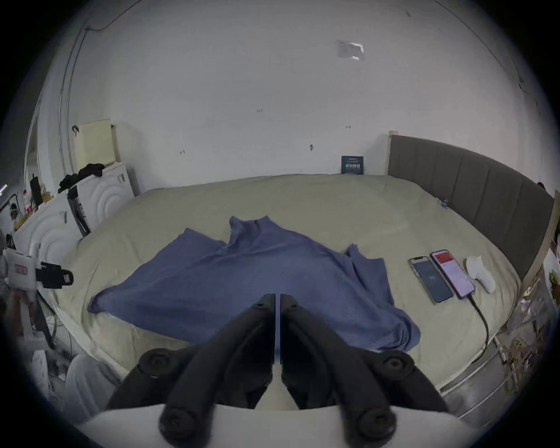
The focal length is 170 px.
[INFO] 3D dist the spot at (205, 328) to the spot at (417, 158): 113.9 centimeters.
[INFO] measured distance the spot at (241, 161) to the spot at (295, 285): 104.0 centimeters.
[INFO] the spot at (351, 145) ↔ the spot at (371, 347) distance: 120.1 centimeters.
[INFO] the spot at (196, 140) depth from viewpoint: 103.3 centimeters.
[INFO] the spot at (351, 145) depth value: 103.9 centimeters.
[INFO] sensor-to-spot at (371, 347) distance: 18.4 centimeters.
